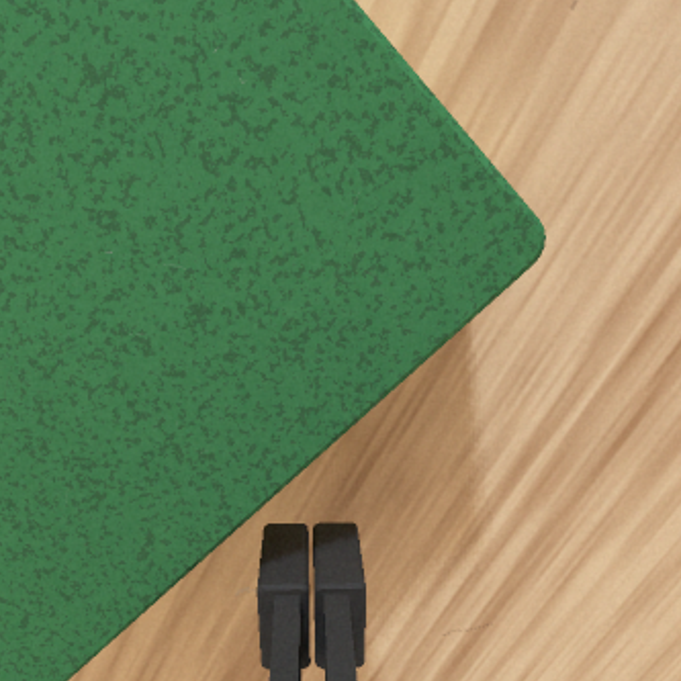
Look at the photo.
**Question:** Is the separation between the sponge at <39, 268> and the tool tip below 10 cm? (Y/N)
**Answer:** Y

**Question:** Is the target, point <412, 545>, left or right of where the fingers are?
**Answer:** right

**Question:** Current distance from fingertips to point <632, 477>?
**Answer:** 6.8 cm

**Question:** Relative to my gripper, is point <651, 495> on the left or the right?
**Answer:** right

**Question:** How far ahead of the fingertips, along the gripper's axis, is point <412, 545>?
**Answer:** 1.8 cm

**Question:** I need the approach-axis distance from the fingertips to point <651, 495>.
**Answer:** 1.9 cm

